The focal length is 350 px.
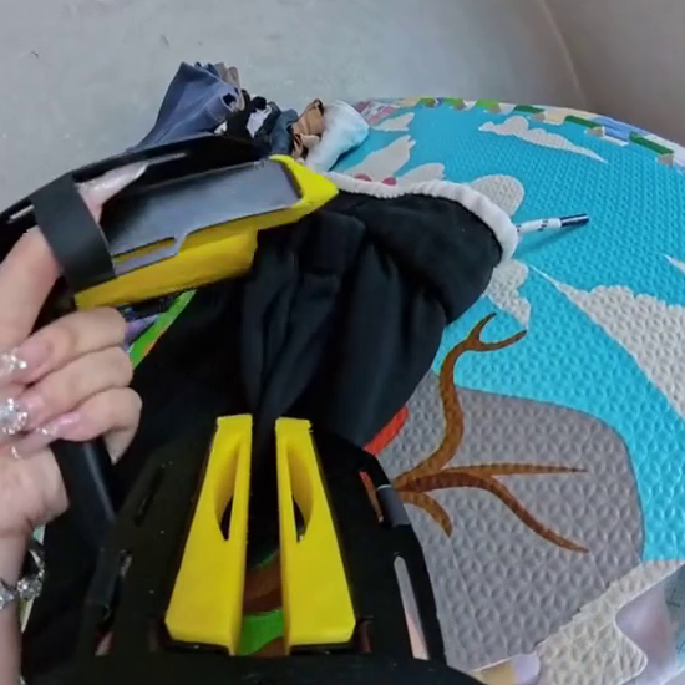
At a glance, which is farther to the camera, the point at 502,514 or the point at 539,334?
the point at 539,334

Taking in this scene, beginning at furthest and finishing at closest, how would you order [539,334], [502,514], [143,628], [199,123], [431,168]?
[199,123], [431,168], [539,334], [502,514], [143,628]

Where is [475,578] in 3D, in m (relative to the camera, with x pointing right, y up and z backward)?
(0.082, -0.124, -0.163)

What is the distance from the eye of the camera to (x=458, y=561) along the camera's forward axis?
17.2cm

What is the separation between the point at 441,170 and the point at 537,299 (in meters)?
0.288

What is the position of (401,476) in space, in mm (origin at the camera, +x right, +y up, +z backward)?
(42, -86, -221)

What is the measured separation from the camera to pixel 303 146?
71.4 cm

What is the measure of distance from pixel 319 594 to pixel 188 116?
0.809 m

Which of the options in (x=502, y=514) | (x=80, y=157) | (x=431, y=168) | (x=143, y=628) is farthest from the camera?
(x=80, y=157)

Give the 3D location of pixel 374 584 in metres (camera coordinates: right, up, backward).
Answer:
(0.009, -0.048, -0.061)

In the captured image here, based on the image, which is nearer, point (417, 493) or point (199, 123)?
point (417, 493)

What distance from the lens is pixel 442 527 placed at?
7.45 inches

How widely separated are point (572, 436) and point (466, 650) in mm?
136

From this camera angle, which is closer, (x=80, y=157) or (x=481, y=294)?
(x=481, y=294)

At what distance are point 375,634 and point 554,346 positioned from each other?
0.769 ft

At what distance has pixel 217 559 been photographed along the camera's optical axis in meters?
0.059

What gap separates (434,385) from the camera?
0.847 feet

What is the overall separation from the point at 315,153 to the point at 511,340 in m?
0.643

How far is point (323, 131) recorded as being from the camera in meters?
0.702

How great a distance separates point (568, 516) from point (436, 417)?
108 millimetres

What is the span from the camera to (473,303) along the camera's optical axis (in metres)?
0.266

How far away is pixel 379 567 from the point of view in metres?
0.065

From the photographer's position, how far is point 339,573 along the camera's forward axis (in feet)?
0.203
